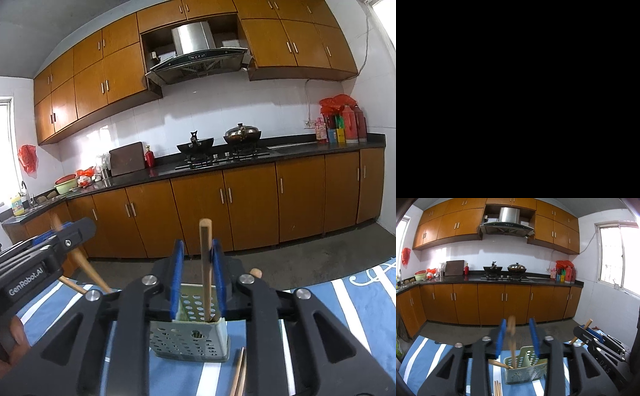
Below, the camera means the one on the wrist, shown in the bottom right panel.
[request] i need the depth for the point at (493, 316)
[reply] Approximately 139.6 cm.
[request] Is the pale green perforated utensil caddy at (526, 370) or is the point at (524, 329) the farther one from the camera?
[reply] The point at (524, 329) is the more distant one.
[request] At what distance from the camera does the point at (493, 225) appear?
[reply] I'd say 107.7 cm.
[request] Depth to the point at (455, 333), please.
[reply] Depth: 112.6 cm.
